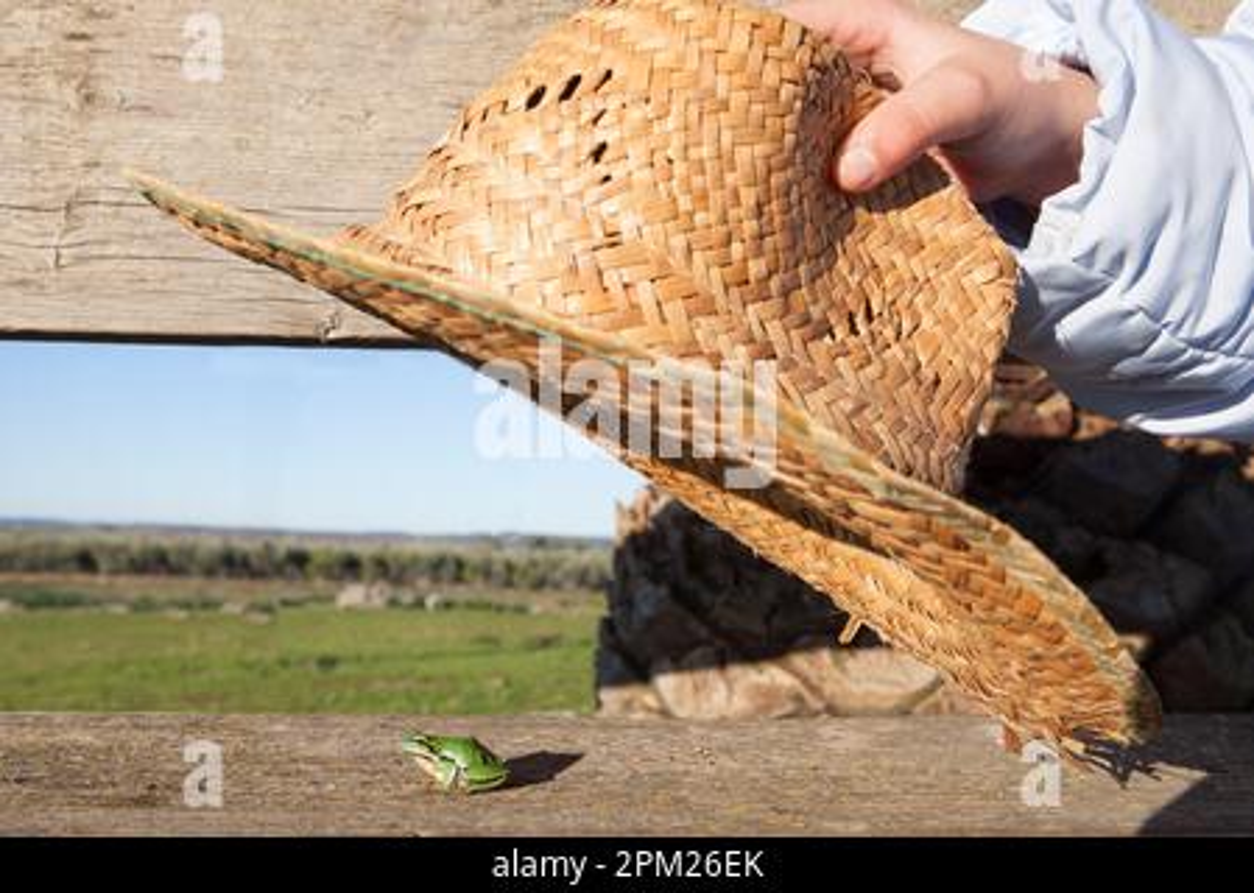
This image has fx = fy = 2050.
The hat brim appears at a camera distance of 24.4 inches.
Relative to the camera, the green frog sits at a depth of 31.8 inches.
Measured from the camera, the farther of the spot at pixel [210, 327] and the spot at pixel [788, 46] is the spot at pixel [210, 327].
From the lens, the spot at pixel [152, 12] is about 33.7 inches away.
